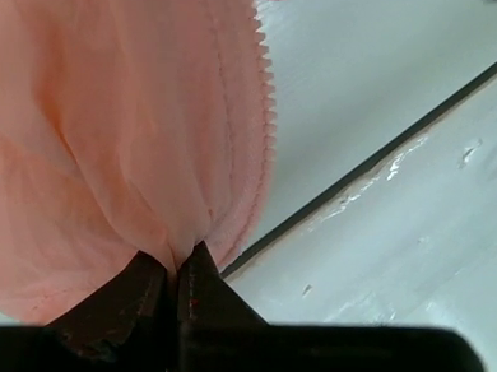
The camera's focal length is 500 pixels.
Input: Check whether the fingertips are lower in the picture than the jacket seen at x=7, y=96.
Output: Yes.
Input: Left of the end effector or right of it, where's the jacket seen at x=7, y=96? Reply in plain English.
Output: Easy: left.
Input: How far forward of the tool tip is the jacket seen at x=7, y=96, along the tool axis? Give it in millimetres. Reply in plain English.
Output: About 44 mm along the axis.
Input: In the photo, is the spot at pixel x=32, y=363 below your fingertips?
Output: Yes.
